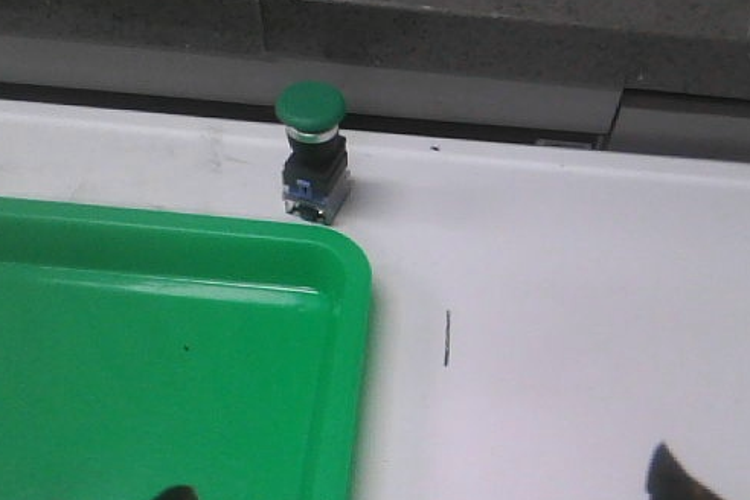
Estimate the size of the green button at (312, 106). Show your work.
Actual size ≈ 3.6 cm
Edges: (280, 96), (343, 117)
Size in pixels = √((343 - 280)² + (117 - 96)²) = 66 px
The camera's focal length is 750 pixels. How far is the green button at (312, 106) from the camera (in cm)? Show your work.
Distance = focal length × actual size / size in pixels = 750 × 3.6 / 66 = 40.9 cm
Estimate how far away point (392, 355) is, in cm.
40.0
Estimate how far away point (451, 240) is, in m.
0.454
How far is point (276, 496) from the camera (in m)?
0.347
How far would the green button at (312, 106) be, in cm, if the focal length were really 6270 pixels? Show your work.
Distance = focal length × actual size / size in pixels = 6270 × 3.6 / 66 = 342.0 cm
